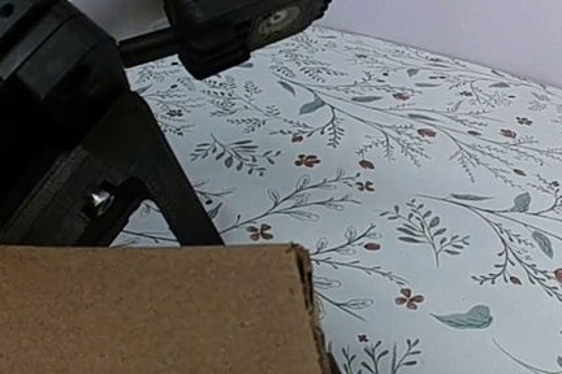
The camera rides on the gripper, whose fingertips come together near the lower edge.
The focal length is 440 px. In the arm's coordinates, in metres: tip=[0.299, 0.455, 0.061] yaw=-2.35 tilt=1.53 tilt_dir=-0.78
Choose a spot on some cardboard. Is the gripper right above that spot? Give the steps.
Cardboard: pixel (20, 352)
Spot straight below the gripper: (299, 370)
Gap right in the image ≈ -0.044 m
Gap up in the image ≈ -0.025 m (measured in the arm's xy plane; from this camera angle, the point appears above the landing spot)
Image right, in the arm's axes = (cos(yaw), sin(yaw)) = (cos(-2.35), sin(-2.35)) = (-0.703, -0.711)
Image up, in the arm's axes = (-sin(yaw), cos(yaw)) = (0.711, -0.703)
Move = gap right × image right + gap up × image up = -0.044 × (-0.703, -0.711) + (-0.025) × (0.711, -0.703) = (0.013, 0.049) m
Target = tip + move = (0.299, 0.455) + (0.013, 0.049) = (0.312, 0.504) m
Distance to move = √(0.013² + 0.049²) = 0.051 m
Lined up (within 0.02 m)? 0.051 ≥ 0.02, so no
